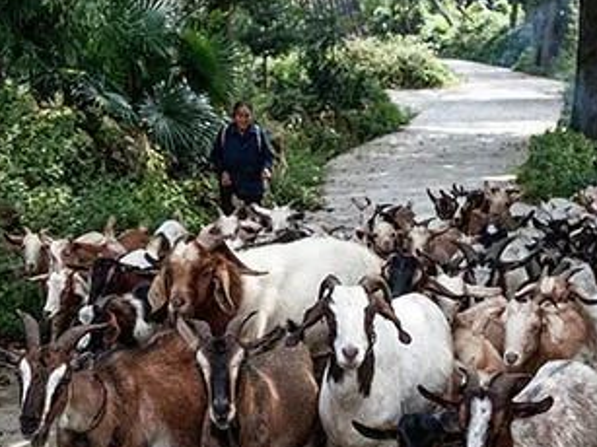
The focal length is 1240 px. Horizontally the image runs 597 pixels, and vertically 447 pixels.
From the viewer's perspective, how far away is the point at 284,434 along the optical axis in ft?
19.5

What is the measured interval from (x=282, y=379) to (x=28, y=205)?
5.60m

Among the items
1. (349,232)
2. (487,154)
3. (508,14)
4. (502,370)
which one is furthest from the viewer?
(508,14)

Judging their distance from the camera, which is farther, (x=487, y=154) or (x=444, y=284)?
(x=487, y=154)

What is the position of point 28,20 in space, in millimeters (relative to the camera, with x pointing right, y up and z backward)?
(-2764, 2076, -12587)

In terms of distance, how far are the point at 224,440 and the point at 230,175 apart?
6.79m

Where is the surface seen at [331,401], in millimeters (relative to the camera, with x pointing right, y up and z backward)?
(159, -861, -5981)

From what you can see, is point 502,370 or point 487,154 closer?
point 502,370

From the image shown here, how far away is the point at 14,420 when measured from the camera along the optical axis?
8065 mm

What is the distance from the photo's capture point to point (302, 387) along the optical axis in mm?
6135

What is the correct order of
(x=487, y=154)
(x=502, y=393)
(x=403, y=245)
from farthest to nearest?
(x=487, y=154)
(x=403, y=245)
(x=502, y=393)

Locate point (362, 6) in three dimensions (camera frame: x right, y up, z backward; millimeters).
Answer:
(2496, 8456, -48324)

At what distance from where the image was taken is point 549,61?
52.0 metres

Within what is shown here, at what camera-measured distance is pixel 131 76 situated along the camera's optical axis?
1537 centimetres

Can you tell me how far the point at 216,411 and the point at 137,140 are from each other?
30.7 ft

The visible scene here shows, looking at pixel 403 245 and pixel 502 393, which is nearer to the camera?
pixel 502 393

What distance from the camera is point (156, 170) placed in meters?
14.4

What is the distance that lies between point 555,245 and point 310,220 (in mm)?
6371

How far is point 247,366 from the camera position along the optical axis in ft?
19.4

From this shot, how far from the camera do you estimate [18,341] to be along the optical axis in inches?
379

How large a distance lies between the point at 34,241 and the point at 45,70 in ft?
15.2

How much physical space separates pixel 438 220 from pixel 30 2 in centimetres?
471

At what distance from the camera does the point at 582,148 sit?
2016 cm
